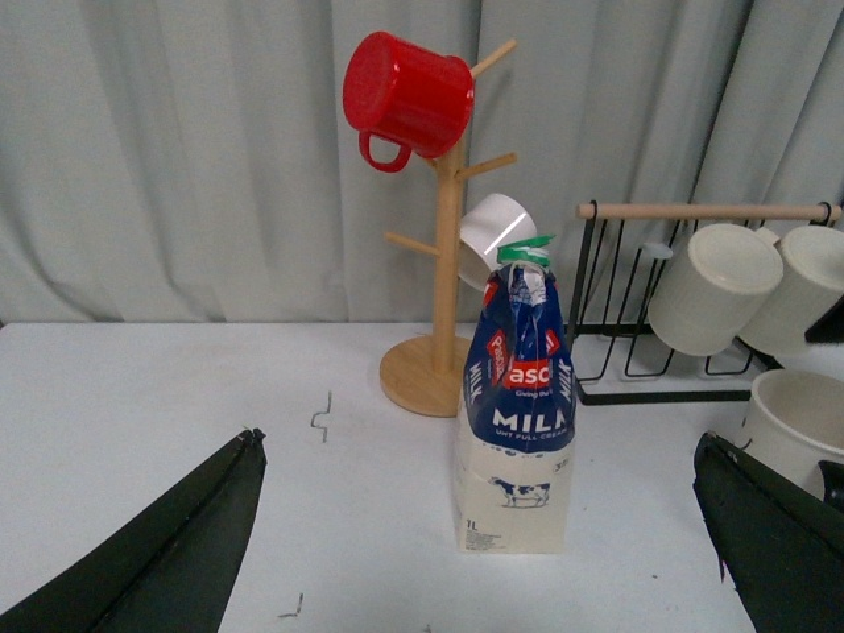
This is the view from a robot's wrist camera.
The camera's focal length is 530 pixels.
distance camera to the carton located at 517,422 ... 290 millimeters
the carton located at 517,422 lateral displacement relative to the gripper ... right by 44 millimeters
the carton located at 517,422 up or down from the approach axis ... down
